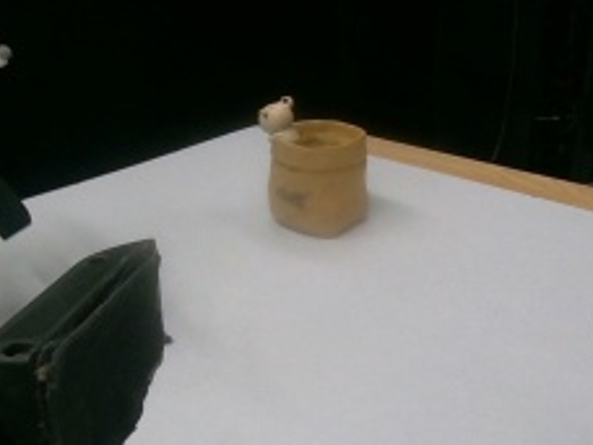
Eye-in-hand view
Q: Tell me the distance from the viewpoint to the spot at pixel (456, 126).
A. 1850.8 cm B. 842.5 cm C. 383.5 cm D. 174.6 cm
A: D
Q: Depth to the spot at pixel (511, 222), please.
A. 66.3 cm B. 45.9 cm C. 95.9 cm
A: B
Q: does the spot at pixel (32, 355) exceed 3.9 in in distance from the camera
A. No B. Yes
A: A
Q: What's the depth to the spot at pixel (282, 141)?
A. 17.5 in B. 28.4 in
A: A
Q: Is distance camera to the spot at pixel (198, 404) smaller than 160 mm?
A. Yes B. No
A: B
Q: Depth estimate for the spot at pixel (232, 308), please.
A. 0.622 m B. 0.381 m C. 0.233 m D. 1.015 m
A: B
